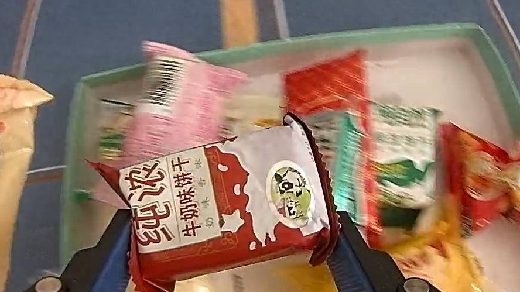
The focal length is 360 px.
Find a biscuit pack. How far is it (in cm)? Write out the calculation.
Position in the image: (225, 215)
Opposite edges: (205, 145), (240, 267)
Apparent size = sqrt((240 - 205)^2 + (267 - 145)^2) = 127 px
True size: about 3.9 cm
Distance from the camera = focal length * true size / apparent size = 360 * 3.9 / 127 = 11.1 cm
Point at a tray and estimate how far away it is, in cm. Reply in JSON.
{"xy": [465, 83], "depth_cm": 21.6}
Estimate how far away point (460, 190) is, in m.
0.171
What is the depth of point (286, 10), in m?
0.268
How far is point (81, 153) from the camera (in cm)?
22.2
